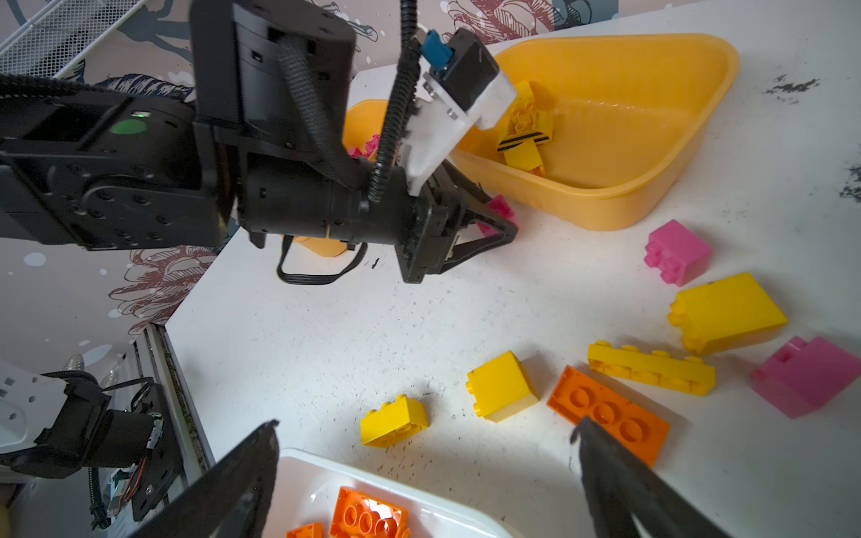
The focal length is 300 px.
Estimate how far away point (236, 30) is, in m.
0.130
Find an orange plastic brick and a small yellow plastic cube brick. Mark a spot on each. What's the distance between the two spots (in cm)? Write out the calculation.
Orange plastic brick: at (581, 398), depth ≈ 21.0 cm
Small yellow plastic cube brick: at (500, 387), depth ≈ 21.8 cm
Offset across the image ≈ 5.4 cm
Depth offset = 21.8 - 21.0 = 0.8 cm
Total distance = √(offset across the image² + depth offset²) = √(5.4² + 0.8²) = 5.5 cm
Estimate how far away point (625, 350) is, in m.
0.196
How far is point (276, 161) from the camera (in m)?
0.177
